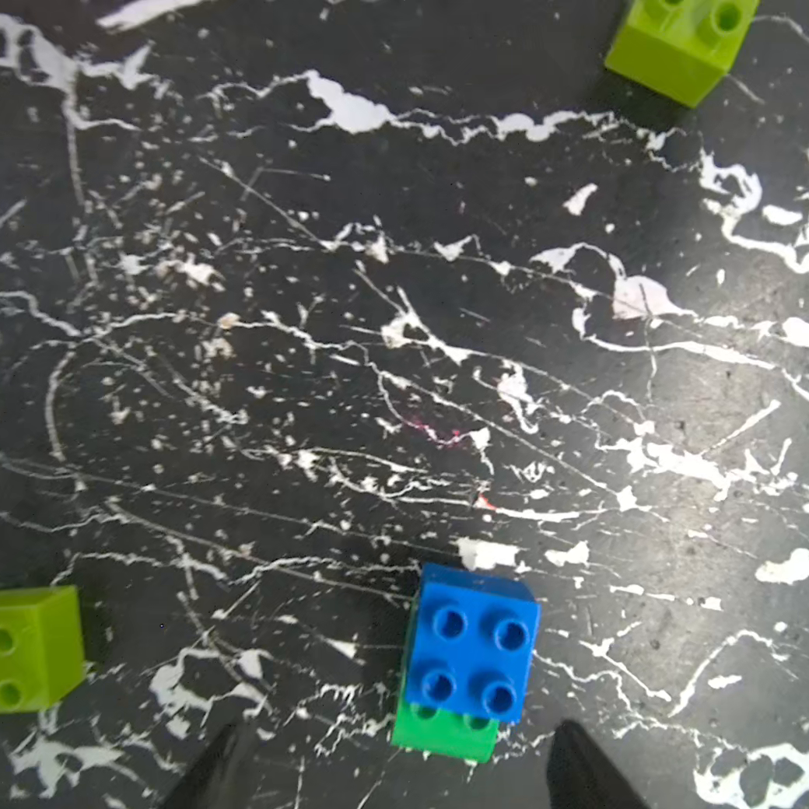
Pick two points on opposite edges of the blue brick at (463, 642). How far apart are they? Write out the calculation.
True size ≈ 3.1 cm
Edge pixels: (414, 633), (531, 655)
Size in pixels = sqrt((531 - 414)^2 + (655 - 633)^2) = 119 px
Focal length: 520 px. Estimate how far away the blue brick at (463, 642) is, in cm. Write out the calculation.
Distance = focal length * true size / size in pixels = 520 * 3.1 / 119 = 13.5 cm
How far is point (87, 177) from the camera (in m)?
0.169
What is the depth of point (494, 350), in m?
0.170
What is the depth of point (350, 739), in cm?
18.2
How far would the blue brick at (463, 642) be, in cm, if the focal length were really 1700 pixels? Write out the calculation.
Distance = focal length * true size / size in pixels = 1700 * 3.1 / 119 = 44.3 cm
